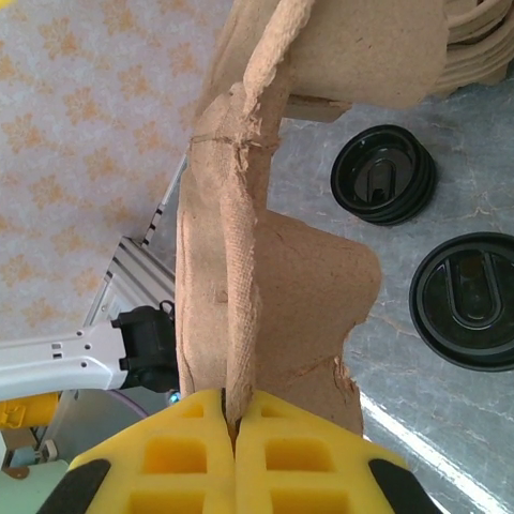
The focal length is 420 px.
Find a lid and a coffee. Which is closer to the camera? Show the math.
Lid: pixel (382, 175), depth ≈ 40.1 cm
Coffee: pixel (487, 300), depth ≈ 25.5 cm
Depths: 25.5 < 40.1
Closer to the camera: coffee
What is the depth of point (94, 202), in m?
0.716
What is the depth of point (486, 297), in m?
0.256
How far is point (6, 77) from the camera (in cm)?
56.0
